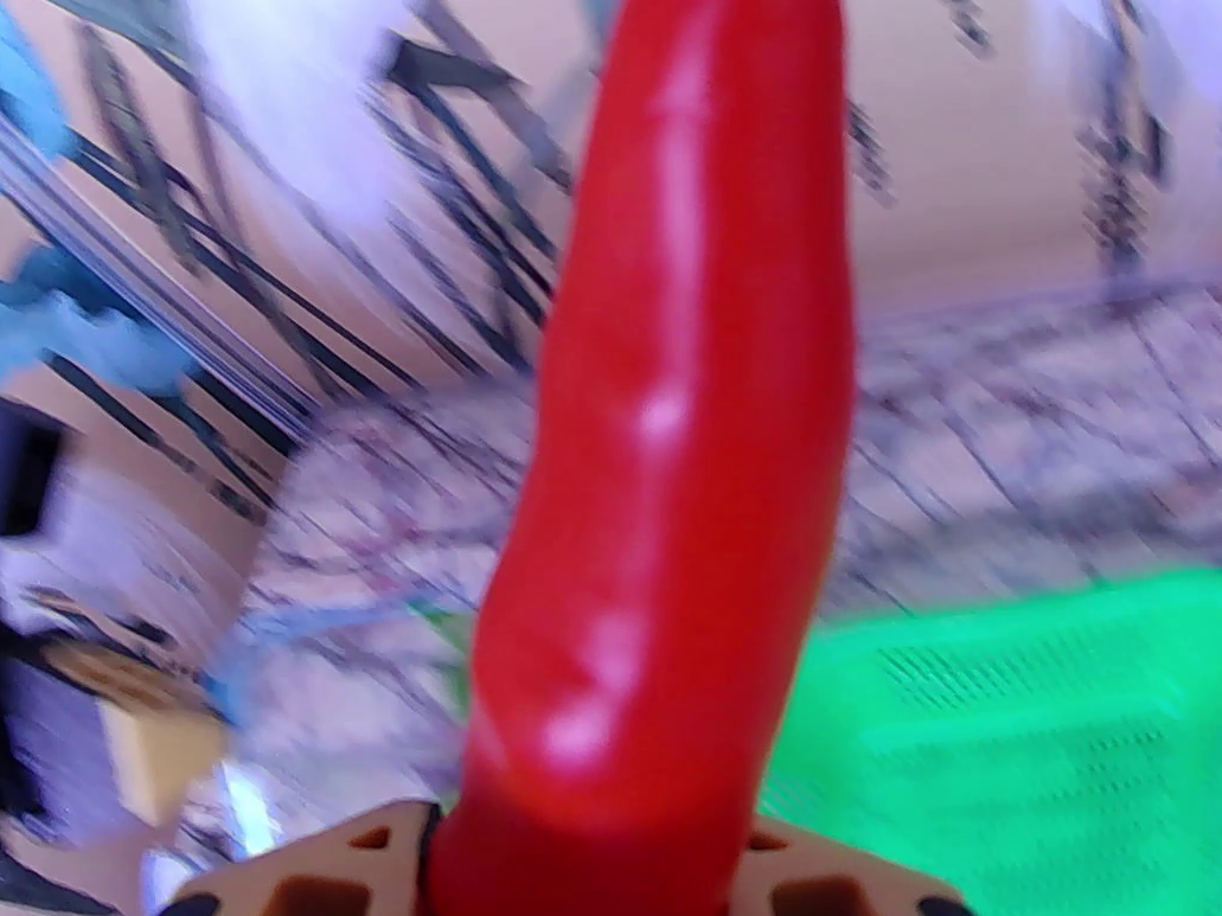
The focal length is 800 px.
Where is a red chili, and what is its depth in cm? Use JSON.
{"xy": [645, 614], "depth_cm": 5.4}
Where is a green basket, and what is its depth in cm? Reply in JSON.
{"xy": [1093, 757], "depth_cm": 29.3}
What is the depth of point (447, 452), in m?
0.658
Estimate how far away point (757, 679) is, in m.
0.055
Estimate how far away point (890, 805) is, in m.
0.339
